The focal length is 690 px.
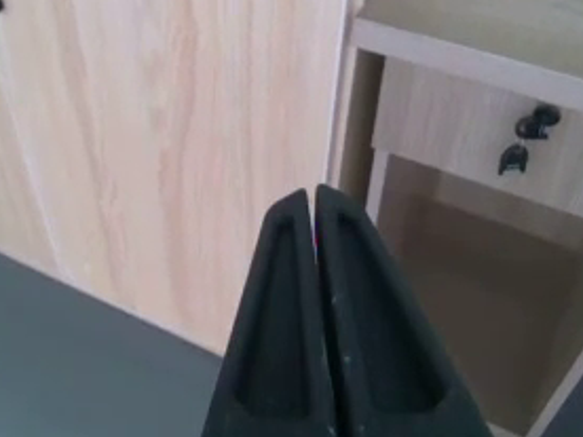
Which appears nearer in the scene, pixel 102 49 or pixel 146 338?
pixel 102 49

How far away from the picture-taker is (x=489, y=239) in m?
1.04

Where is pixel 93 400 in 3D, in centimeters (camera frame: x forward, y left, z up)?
(94.6, 27.3, -25.2)

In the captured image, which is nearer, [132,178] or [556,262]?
[132,178]

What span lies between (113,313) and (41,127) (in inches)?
13.65

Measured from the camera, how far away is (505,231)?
1047mm

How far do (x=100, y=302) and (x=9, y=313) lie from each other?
135 millimetres

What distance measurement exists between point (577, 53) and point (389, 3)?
143mm

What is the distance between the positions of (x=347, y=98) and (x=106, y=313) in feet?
1.92

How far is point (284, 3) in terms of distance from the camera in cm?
56.8

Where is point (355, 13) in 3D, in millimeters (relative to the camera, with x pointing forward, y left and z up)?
(561, -48, 158)

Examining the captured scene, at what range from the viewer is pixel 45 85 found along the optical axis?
739 mm

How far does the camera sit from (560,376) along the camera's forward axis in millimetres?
767

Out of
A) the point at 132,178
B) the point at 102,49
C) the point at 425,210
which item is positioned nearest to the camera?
the point at 102,49

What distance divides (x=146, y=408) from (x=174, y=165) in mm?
381

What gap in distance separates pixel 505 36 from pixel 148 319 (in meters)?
0.61

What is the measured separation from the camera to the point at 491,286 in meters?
1.00

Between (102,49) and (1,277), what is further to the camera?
(1,277)

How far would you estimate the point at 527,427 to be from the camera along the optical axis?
86.1 centimetres

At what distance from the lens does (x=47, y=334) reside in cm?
100.5

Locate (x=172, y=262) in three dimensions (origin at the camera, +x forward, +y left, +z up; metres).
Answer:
(0.856, 0.148, -0.057)

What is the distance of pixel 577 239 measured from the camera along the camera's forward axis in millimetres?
1020

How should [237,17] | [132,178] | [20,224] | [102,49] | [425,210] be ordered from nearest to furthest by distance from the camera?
[237,17], [102,49], [132,178], [20,224], [425,210]
